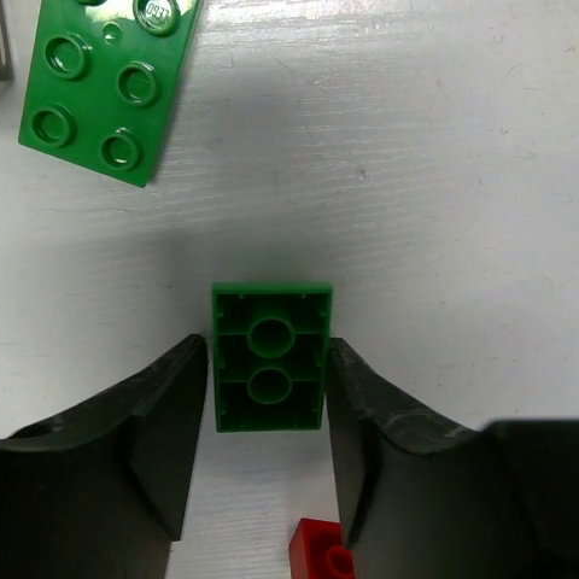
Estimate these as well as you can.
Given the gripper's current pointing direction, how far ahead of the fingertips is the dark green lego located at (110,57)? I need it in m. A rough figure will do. 0.03m
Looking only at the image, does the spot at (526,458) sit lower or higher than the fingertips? Lower
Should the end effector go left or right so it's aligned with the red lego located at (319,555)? Right
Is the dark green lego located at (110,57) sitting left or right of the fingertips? Left
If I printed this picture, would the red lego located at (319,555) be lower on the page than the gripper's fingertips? Yes
